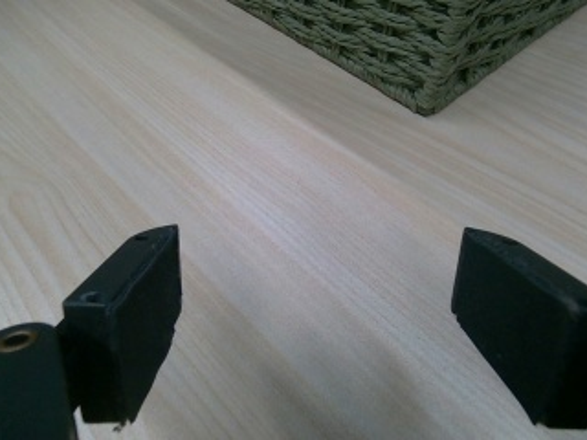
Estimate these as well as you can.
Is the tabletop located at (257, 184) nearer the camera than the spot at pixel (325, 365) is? no
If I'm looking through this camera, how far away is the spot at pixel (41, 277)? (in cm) I'd estimate 14.6 centimetres.
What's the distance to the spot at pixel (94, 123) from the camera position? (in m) It's 0.193 metres away.
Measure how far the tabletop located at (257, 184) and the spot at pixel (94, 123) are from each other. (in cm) Approximately 9.2 centimetres.
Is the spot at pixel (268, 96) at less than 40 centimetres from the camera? yes
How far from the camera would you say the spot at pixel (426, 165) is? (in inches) Its depth is about 6.9 inches.
